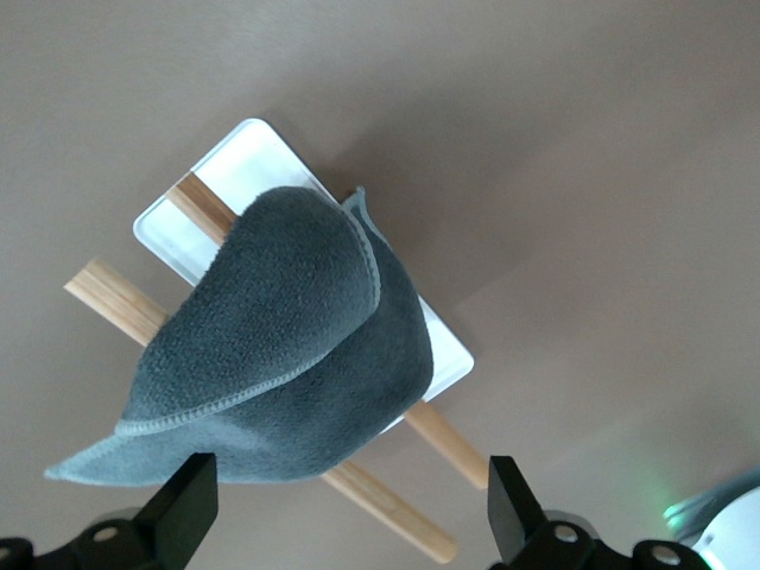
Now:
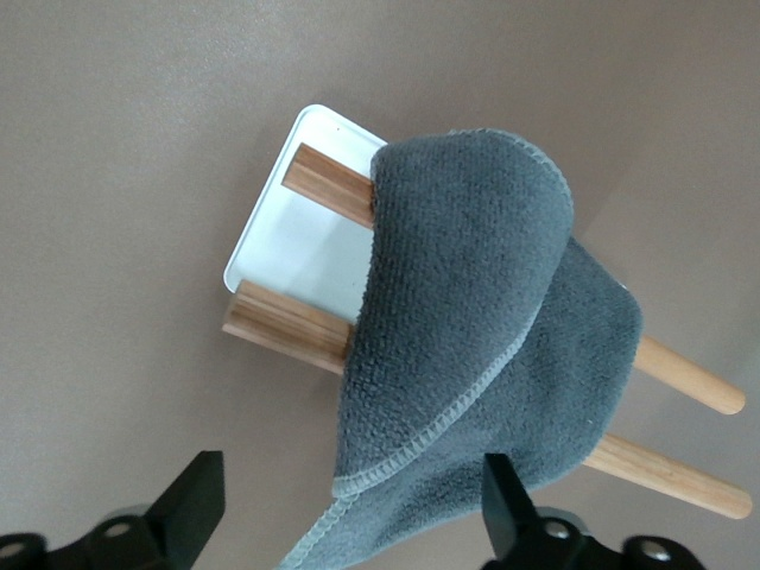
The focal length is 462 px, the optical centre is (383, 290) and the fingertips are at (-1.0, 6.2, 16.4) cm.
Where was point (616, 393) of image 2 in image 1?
[361, 440]
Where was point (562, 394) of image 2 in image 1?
[312, 425]
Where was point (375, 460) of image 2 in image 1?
[144, 418]
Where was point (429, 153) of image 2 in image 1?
[287, 215]
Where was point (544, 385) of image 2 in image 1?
[301, 413]
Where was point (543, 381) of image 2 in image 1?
[301, 410]
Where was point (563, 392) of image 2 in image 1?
[314, 424]
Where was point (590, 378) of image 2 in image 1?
[345, 421]
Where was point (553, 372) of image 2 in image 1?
[313, 407]
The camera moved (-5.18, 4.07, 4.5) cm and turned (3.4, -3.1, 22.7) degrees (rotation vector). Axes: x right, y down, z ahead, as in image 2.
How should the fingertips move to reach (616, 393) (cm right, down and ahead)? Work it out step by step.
Same point in image 1: (361, 440)
Lens distortion: small
Corrected for the turn = (361, 440) rotated by (-3.4, 3.1, -22.7) degrees = (452, 462)
Parallax in x = 452 − 616 = -164 px
Pixels from centre = 452 − 383 = 69 px
Depth = (focal length × move right − pixels from centre × move ahead) / parallax = (462 × (-5.18) − 69 × 4.5) / (-164) = (-2393.16 − 310.5) / (-164) = -2703.66 / (-164) = 16.5 cm
Right of the camera = (x − centre x) × depth / focal length = (616 − 383) × 16.5 / 462 = 8.3 cm
Down from the camera = (y − centre y) × depth / focal length = (393 − 290) × 16.5 / 462 = 3.7 cm
From the fingertips = (right, down, depth) − fingertips = (8.3, 3.7, 16.5) − (-1.0, 6.2, 16.4) = (9.3, -2.5, 0.1) cm
Between the fingers? no
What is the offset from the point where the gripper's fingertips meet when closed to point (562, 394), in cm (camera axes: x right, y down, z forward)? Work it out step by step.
Same point in image 1: (312, 425)
Lens distortion: small
Corrected for the turn = (312, 425) rotated by (-3.4, 3.1, -22.7) degrees = (399, 467)
Parallax in x = 399 − 562 = -163 px
Pixels from centre = 399 − 383 = 16 px
Depth = (focal length × move right − pixels from centre × move ahead) / parallax = (462 × (-5.18) − 16 × 4.5) / (-163) = (-2393.16 − 72) / (-163) = -2465.16 / (-163) = 15.1 cm
Right of the camera = (x − centre x) × depth / focal length = (562 − 383) × 15.1 / 462 = 5.9 cm
Down from the camera = (y − centre y) × depth / focal length = (394 − 290) × 15.1 / 462 = 3.4 cm
From the fingertips = (right, down, depth) − fingertips = (5.9, 3.4, 15.1) − (-1.0, 6.2, 16.4) = (6.9, -2.8, -1.3) cm
Between the fingers? no
